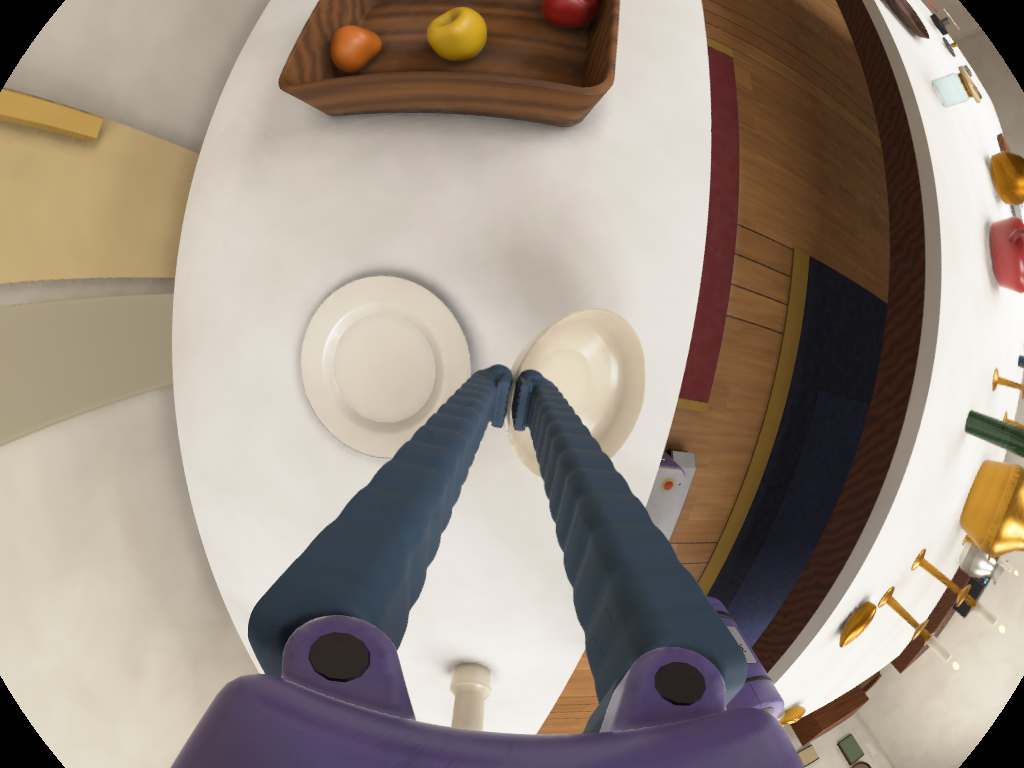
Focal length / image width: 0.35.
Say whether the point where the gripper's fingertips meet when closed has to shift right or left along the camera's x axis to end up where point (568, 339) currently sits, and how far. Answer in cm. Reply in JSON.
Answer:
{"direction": "right", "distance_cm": 5.8}

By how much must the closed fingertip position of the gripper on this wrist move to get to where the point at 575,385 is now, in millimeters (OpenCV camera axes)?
(70, -9, 85)

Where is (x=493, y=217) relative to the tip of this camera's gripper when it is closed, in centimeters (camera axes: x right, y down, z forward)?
(-2.7, -25.2, 17.4)

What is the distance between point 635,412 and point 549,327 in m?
0.166

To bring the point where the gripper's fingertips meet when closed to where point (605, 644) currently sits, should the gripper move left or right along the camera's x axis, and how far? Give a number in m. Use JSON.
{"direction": "right", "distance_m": 0.022}

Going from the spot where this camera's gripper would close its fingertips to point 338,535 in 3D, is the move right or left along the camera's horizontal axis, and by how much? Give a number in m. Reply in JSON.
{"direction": "left", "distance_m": 0.040}

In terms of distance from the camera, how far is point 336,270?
0.489 meters

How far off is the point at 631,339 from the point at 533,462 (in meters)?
0.165

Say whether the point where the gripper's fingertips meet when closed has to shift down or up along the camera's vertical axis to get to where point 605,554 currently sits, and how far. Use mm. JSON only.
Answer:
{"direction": "down", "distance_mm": 35}

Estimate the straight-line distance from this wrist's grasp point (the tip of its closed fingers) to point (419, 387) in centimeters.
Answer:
26.0

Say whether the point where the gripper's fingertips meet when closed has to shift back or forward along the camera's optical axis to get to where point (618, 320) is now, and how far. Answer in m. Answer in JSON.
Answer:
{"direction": "forward", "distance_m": 0.038}

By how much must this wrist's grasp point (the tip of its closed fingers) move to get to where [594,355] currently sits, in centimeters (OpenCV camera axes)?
(9.1, -4.2, 8.3)

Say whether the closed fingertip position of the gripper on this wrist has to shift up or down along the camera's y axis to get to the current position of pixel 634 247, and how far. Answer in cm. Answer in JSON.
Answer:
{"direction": "up", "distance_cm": 21.5}

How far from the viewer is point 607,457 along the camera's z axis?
14.7 cm

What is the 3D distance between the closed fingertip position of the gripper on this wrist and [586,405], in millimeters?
133

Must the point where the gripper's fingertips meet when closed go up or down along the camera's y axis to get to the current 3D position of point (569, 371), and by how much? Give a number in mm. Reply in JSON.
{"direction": "up", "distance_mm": 24}

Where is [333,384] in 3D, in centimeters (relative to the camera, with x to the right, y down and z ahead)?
(-28.4, 0.1, 51.7)

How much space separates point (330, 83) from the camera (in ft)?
1.022

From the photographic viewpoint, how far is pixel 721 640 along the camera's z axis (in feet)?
0.163

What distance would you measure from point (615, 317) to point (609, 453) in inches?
6.06
